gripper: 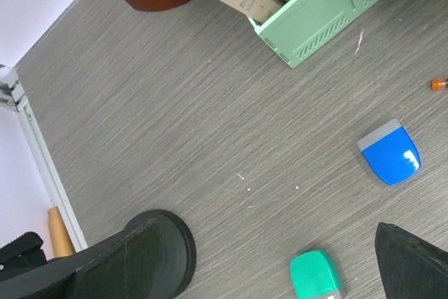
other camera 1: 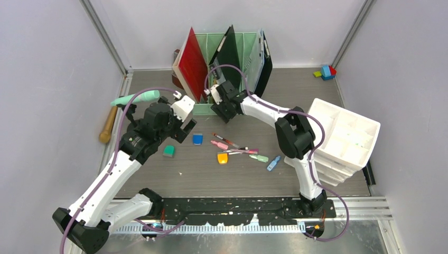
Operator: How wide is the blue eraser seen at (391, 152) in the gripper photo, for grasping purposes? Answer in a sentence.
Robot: The width across the blue eraser seen at (391, 152) in the gripper photo works out to 44 mm.
